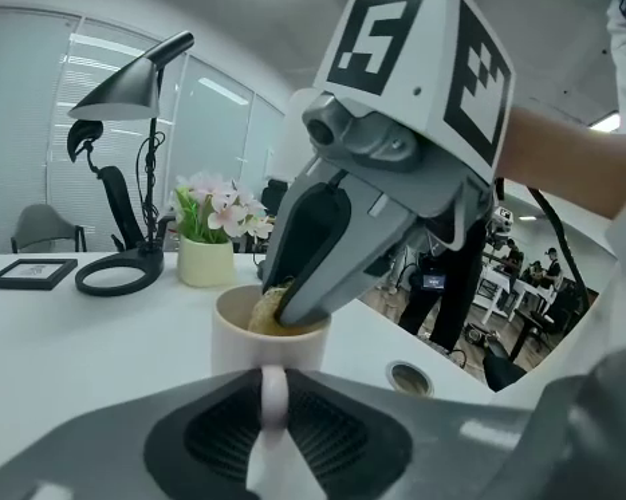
The depth offset of the surface at (109, 272) relative to the surface at (346, 404) is 18.8 centimetres.
Checking the surface at (235, 176) against the cup located at (237, 339), the farther from the camera turns out to be the surface at (235, 176).
Taking depth into account, the cup located at (237, 339) and the surface at (235, 176) are 280.7 centimetres apart.
Comparing the surface at (408, 211) and the surface at (245, 162), the more distant object is the surface at (245, 162).
